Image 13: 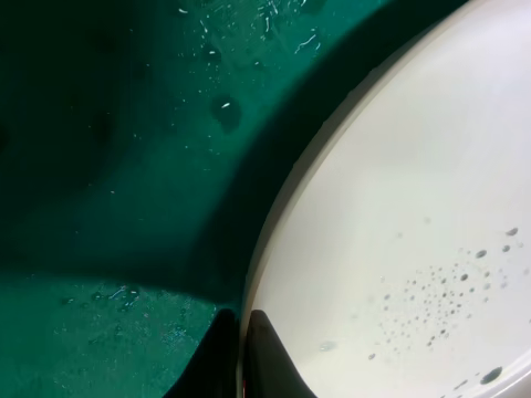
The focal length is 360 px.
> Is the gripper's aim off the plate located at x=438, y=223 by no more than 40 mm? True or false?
false
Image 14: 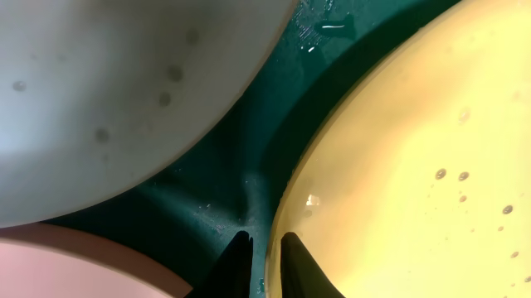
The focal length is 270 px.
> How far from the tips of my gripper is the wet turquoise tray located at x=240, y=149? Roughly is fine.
~35 mm
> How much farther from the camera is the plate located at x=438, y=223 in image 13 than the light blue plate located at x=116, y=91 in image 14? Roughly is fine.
46 mm
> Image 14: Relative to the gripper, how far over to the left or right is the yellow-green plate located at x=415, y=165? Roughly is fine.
right 55 mm
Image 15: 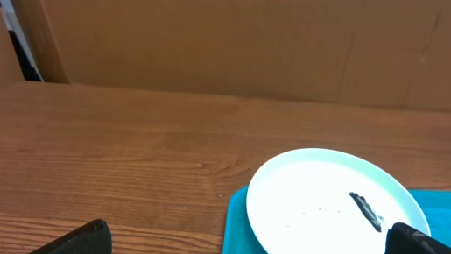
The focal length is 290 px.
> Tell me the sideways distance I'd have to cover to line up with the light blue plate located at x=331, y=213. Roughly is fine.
right 90 mm
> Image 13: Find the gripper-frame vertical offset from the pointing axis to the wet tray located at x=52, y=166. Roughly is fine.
up 45 mm
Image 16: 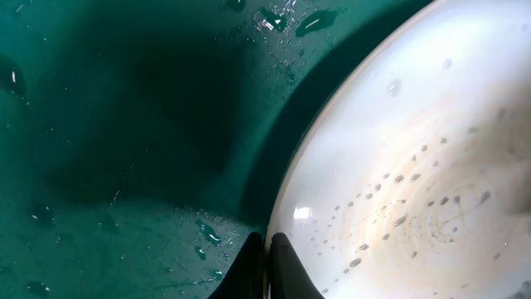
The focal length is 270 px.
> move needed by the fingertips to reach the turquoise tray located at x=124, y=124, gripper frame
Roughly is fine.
left 45 mm / up 42 mm / forward 10 mm
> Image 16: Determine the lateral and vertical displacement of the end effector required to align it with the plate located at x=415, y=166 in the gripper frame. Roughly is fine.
right 60 mm / up 19 mm
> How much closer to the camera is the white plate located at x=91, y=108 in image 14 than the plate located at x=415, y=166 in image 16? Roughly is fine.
30 mm
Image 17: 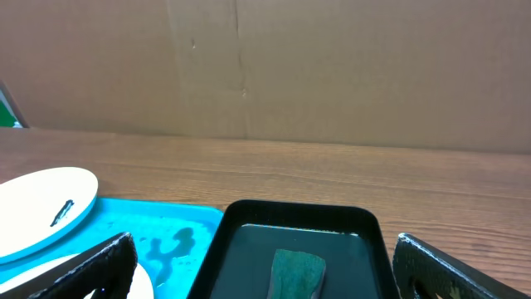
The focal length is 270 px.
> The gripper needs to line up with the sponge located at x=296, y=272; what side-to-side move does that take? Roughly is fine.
right 33 mm
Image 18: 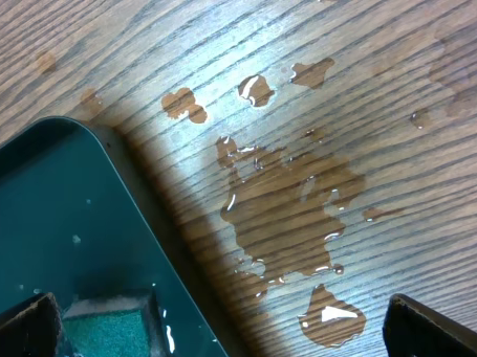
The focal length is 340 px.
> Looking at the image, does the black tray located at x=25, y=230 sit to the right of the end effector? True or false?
false
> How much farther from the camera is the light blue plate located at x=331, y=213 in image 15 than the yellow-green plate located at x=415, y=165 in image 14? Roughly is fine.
212 mm
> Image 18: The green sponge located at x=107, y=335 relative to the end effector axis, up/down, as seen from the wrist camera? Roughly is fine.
down 93 mm
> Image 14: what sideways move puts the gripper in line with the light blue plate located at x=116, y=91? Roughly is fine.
left 42 mm
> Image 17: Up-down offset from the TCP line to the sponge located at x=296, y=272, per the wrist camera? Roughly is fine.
down 153 mm
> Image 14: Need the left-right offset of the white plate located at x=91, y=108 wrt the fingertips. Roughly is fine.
left 50 mm
